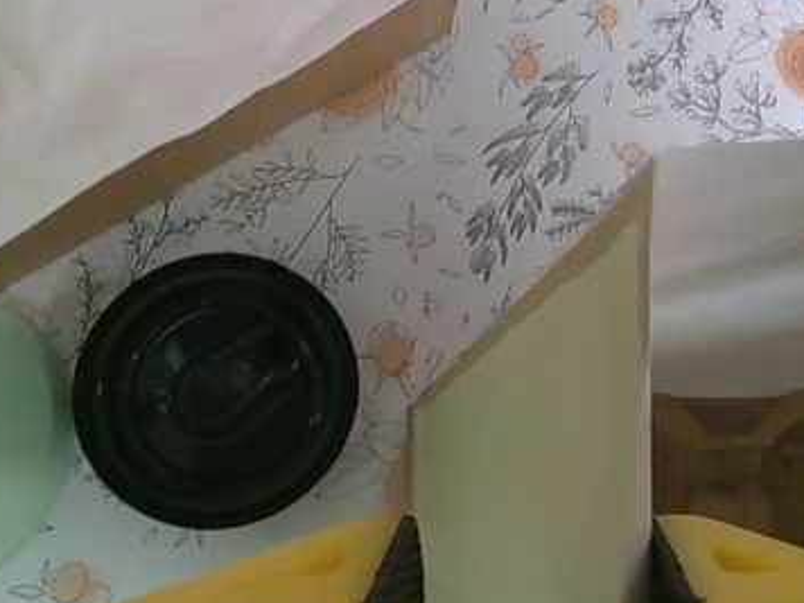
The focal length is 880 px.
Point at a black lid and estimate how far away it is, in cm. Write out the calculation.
Position in the image: (215, 391)
Edges: (86, 456), (343, 328)
Apparent span = sqrt((343 - 86)**2 + (456 - 328)**2) = 287 px
Actual span ~ 9.0 cm
Depth = focal length * actual span / apparent span = 880 * 9.0 / 287 = 27.6 cm
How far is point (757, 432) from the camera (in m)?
0.32
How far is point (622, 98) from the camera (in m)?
0.39
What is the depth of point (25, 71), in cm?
29.1
